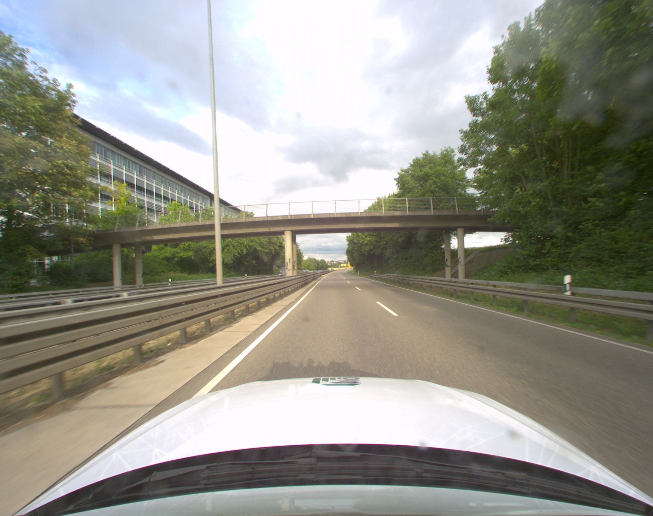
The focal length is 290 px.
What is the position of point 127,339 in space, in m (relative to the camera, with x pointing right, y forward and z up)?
(-2.96, 4.36, -1.20)

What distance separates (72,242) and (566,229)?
3213 centimetres

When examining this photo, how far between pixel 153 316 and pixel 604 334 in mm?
9236

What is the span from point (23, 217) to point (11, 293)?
447 centimetres

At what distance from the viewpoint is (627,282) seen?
1007 cm

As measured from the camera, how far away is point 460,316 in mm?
8785

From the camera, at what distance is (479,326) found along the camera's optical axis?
7251mm

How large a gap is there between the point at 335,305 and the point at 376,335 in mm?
5407

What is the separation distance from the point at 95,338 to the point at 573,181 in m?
17.2

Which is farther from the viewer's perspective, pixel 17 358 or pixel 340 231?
pixel 340 231

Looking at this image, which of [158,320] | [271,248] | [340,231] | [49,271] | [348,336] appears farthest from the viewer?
[271,248]

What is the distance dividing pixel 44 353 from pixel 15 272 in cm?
2089

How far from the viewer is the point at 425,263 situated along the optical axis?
3405 centimetres

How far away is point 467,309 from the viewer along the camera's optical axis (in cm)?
1019

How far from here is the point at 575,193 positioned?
1426 centimetres

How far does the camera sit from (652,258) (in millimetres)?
9887

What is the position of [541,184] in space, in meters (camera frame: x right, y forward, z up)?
(10.34, 13.91, 3.45)

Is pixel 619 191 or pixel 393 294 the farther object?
pixel 393 294

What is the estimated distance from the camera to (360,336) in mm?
6460

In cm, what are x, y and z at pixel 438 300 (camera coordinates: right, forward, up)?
(525, 1344, -195)

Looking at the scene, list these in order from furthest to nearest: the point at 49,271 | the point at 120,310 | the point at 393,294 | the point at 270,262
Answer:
1. the point at 270,262
2. the point at 49,271
3. the point at 393,294
4. the point at 120,310

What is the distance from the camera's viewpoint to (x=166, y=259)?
149 ft

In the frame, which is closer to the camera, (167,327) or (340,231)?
(167,327)
